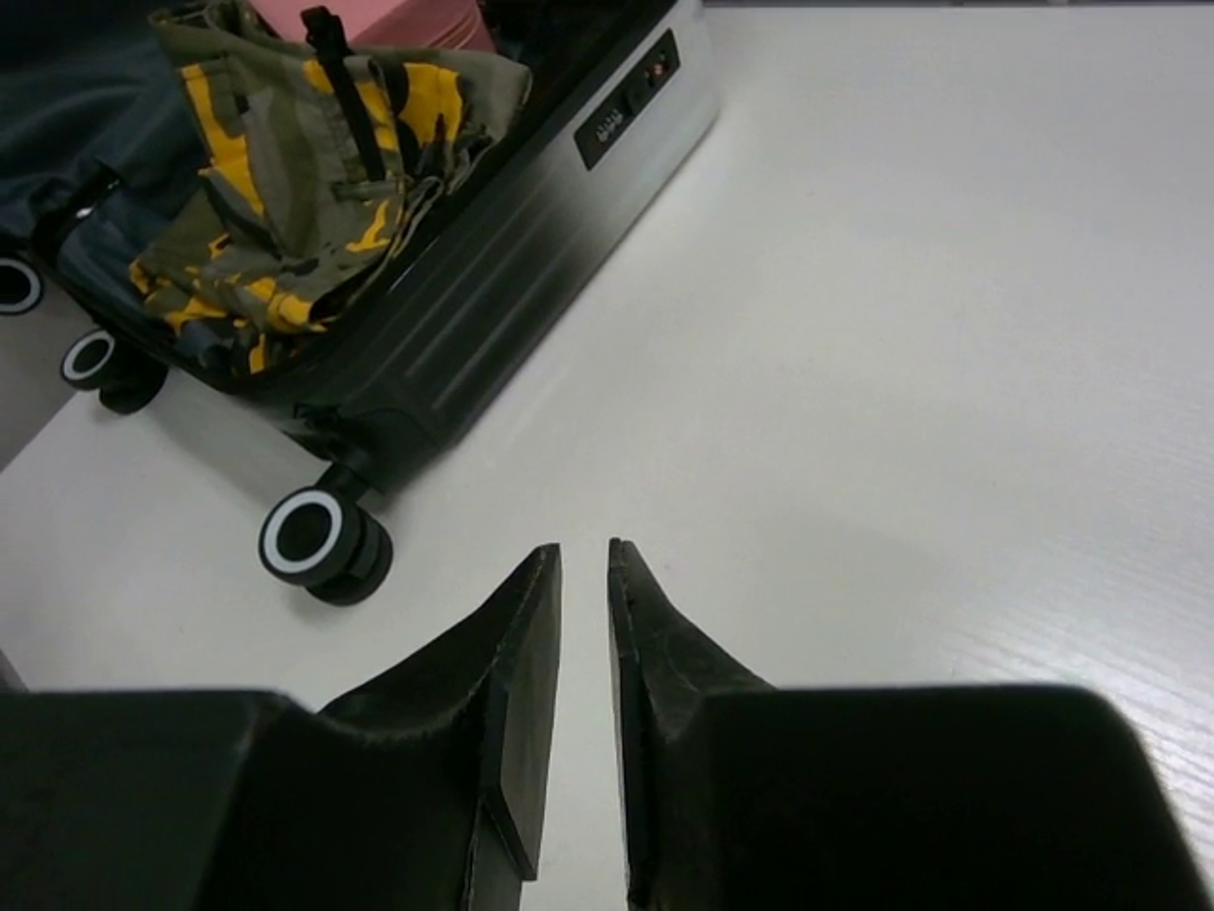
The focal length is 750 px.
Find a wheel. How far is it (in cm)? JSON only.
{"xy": [323, 545], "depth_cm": 38.2}
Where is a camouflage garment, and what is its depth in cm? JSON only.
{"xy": [334, 143], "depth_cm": 46.1}
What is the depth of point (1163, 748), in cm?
25.4
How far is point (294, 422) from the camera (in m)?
0.38
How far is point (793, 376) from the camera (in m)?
0.39
